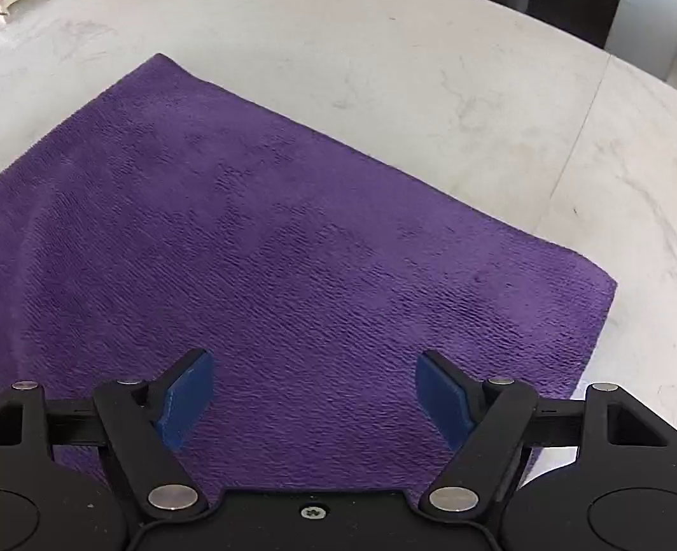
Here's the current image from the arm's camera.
(1) What's the distance from my viewpoint to the towel @ 241,262?
A. 215 mm B. 150 mm C. 309 mm
Solution: A
(2) quick check: pixel 434,67 or pixel 366,230 closer to cam?
A. pixel 434,67 B. pixel 366,230
Solution: B
(3) Say the depth of pixel 463,211.
A. 50 mm B. 23 mm C. 109 mm D. 236 mm
Solution: D
(4) Depth to pixel 116,393, please.
A. 164 mm B. 43 mm C. 83 mm
Solution: C
(5) Depth to pixel 66,286, please.
A. 204 mm B. 49 mm C. 100 mm D. 418 mm
Solution: A
(6) 120 mm — is pixel 116,104 closer than that to the camera?
A. Yes B. No
Solution: B
(7) i need the depth for pixel 9,162
A. 260 mm B. 119 mm
Solution: A
